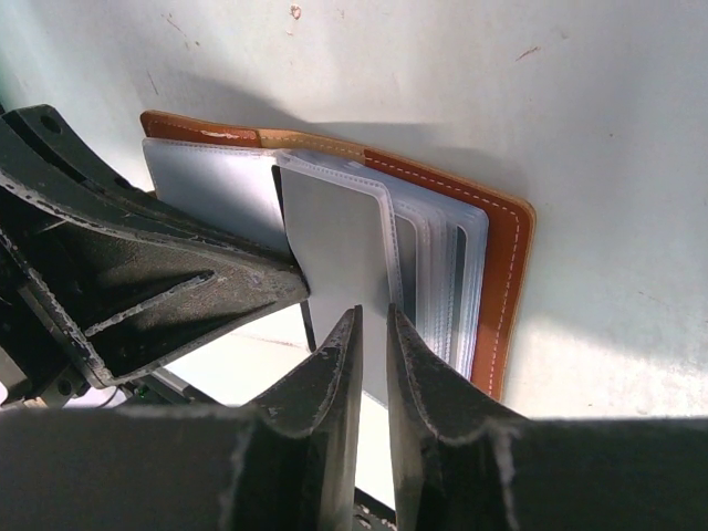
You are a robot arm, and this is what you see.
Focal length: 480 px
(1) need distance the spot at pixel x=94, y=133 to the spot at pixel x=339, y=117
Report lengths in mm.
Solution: They're about 207 mm apart.
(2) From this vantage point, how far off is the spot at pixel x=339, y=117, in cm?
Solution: Roughly 15.1 cm.
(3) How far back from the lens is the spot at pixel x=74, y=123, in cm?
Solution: Around 30.4 cm.
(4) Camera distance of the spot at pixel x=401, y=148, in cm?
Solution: The camera is 14.0 cm from the spot at pixel x=401, y=148.
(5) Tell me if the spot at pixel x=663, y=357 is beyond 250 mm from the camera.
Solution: no
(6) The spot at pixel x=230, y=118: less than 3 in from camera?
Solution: no
